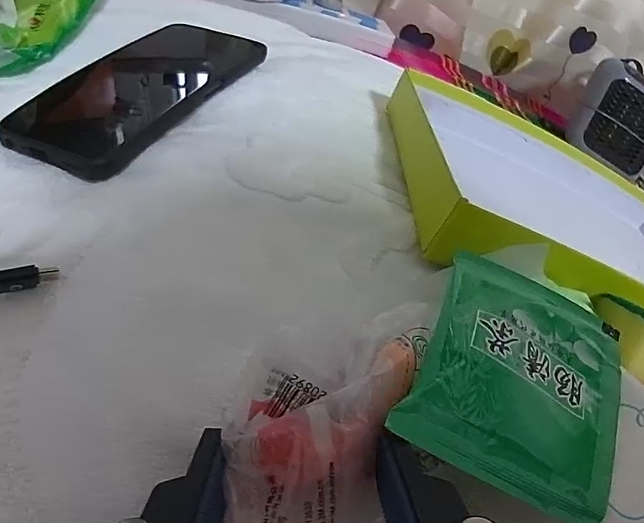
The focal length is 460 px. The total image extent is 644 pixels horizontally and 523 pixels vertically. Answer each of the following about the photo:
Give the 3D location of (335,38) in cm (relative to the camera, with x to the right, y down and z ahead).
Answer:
(1.5, -23.0, 43.6)

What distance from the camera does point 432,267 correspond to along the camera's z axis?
20.6 centimetres

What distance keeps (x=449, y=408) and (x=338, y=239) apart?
0.103 metres

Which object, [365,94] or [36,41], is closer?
[36,41]

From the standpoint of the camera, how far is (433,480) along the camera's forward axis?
0.088 m

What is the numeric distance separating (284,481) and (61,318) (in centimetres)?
8.7

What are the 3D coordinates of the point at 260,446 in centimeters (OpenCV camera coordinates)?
(-1.4, 4.2, 9.9)

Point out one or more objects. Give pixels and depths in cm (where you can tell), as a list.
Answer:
- green tea packet (519, 398): 11.2 cm
- black phone (136, 98): 20.8 cm
- clear plastic bag (294, 488)
- green bag (24, 8): 23.2 cm

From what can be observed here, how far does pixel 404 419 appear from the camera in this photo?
103 mm

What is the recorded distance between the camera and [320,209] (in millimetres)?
206

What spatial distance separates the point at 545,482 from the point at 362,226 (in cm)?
13.7

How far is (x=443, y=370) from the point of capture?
11.4 centimetres

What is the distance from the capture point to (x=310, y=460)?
0.328ft

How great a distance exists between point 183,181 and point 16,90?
0.426 feet

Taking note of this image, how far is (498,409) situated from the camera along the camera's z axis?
10.8 cm

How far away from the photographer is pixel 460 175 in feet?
0.890

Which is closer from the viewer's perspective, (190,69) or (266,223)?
(266,223)

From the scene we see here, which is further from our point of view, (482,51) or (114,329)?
(482,51)
